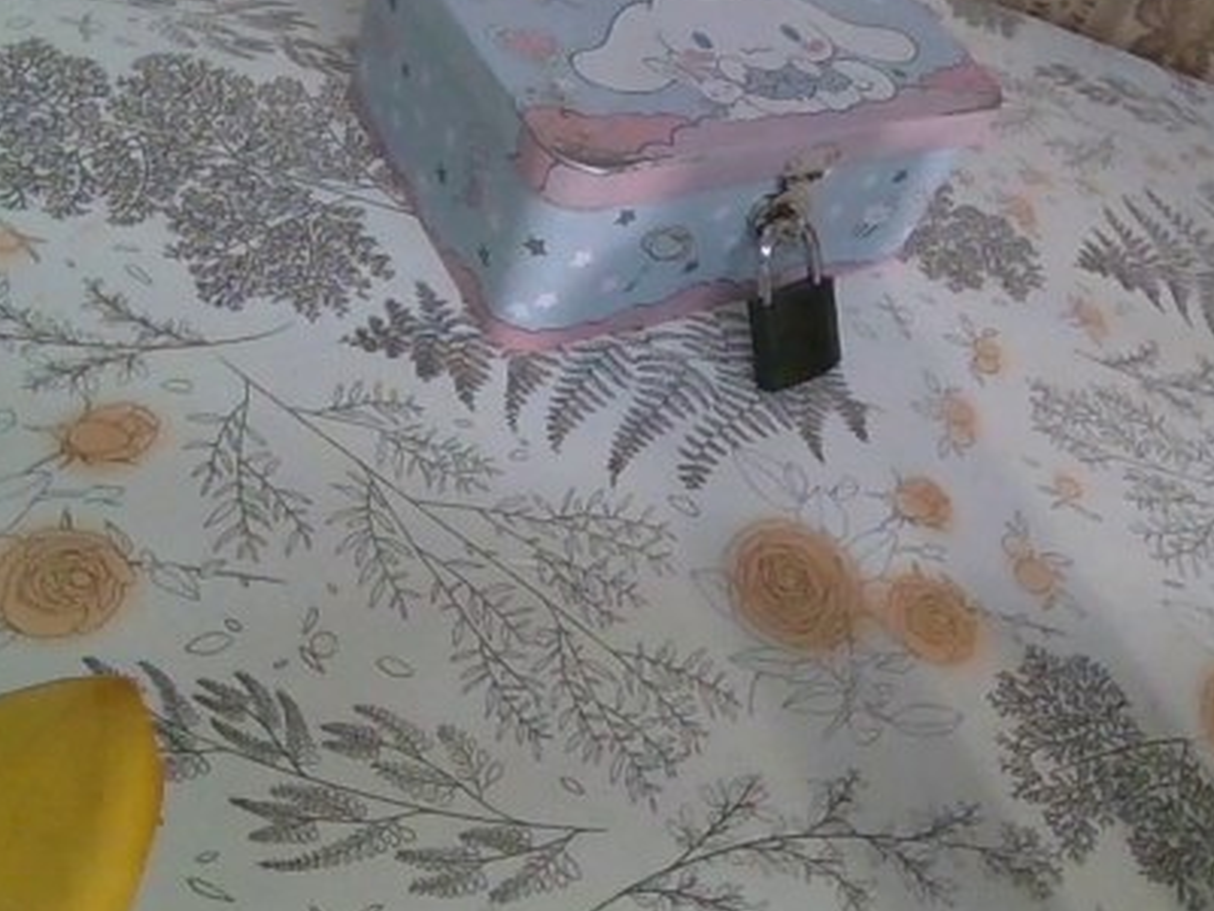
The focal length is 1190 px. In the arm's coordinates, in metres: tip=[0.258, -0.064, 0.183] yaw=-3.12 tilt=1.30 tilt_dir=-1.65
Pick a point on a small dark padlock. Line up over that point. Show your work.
Small dark padlock: pixel (793, 308)
Where the gripper would land: below the image
Error right in the image ≈ 0.074 m
Error up in the image ≈ 0.217 m
Image right, in the arm's axes = (cos(yaw), sin(yaw)) = (cos(-3.12), sin(-3.12)) = (-1.000, -0.022)
Image up, in the arm's axes = (-sin(yaw), cos(yaw)) = (0.022, -1.000)
Move = error right × image right + error up × image up = 0.074 × (-1.000, -0.022) + 0.217 × (0.022, -1.000) = (-0.069, -0.219) m
Target = tip + move = (0.258, -0.064) + (-0.069, -0.219) = (0.189, -0.283) m
Distance to move = √((-0.069)² + (-0.219)²) = 0.230 m
Lined up already (within 0.02 m)? 0.230 ≥ 0.02, so no
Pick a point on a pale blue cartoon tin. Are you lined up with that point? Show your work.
Pale blue cartoon tin: pixel (651, 80)
Where the gripper would land: below the image
Error right in the image ≈ 0.011 m
Error up in the image ≈ 0.235 m
Image right, in the arm's axes = (cos(yaw), sin(yaw)) = (cos(-3.12), sin(-3.12)) = (-1.000, -0.022)
Image up, in the arm's axes = (-sin(yaw), cos(yaw)) = (0.022, -1.000)
Move = error right × image right + error up × image up = 0.011 × (-1.000, -0.022) + 0.235 × (0.022, -1.000) = (-0.006, -0.235) m
Target = tip + move = (0.258, -0.064) + (-0.006, -0.235) = (0.252, -0.299) m
Distance to move = √((-0.006)² + (-0.235)²) = 0.235 m
Lined up (within 0.02 m)? 0.235 ≥ 0.02, so no
